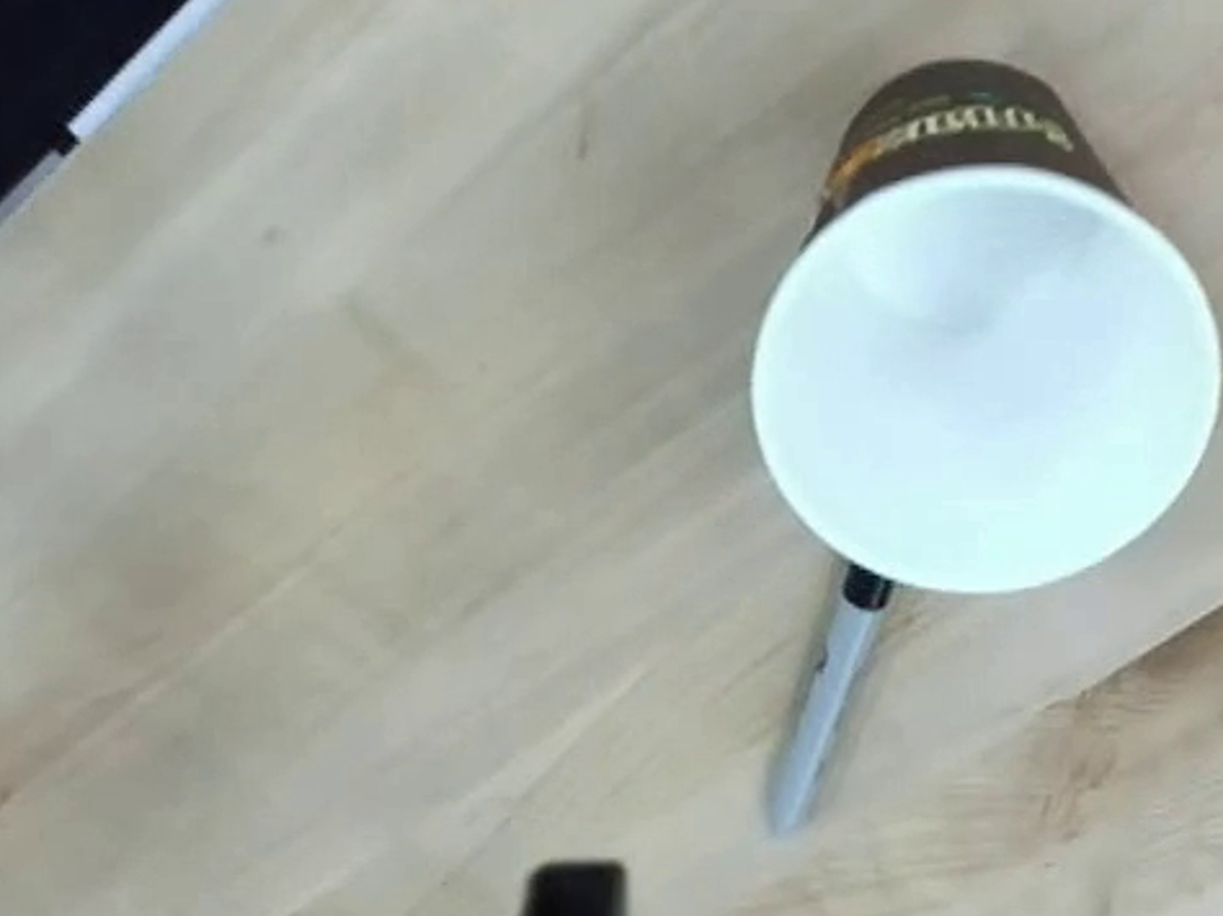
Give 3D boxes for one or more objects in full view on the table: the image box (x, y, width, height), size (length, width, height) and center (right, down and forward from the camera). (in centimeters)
1. paper cup: [751, 62, 469, 531]; [8.7, 8.6, 10.5]; [7.7, -3.7, 40.8] cm

